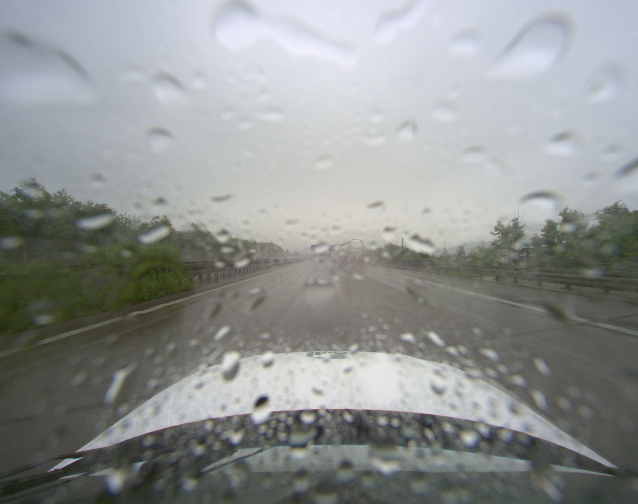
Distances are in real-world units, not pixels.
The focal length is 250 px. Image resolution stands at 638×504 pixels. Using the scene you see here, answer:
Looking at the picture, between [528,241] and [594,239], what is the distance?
9.39m

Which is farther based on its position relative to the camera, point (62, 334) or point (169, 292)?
point (169, 292)

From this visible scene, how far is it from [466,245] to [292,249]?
36949mm

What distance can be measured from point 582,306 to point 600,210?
1222 centimetres

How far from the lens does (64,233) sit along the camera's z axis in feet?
91.2

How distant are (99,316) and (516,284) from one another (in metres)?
16.1

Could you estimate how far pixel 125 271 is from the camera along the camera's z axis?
31.7 ft

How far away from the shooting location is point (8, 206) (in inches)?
977

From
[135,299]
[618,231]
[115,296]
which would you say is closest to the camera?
[115,296]

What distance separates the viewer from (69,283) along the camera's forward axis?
7.17 m

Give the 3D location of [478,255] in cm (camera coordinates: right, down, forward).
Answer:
(1987, 39, 3090)

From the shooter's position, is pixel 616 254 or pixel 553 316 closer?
pixel 553 316

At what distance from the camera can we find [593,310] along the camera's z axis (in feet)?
21.3

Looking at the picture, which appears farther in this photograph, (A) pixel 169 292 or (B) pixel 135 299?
(A) pixel 169 292

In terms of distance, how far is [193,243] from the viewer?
5641cm

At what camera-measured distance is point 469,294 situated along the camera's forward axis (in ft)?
31.3

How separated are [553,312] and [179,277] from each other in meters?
13.5

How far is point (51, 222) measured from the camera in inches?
1115

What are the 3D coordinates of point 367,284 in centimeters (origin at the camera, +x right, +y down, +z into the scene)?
(607, 404, 3115)

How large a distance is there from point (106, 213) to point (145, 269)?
1233 inches

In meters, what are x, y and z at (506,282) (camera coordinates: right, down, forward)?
(9.47, 1.54, 12.49)

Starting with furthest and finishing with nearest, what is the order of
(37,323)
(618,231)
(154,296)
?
(618,231)
(154,296)
(37,323)

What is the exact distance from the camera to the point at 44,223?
28.0 m
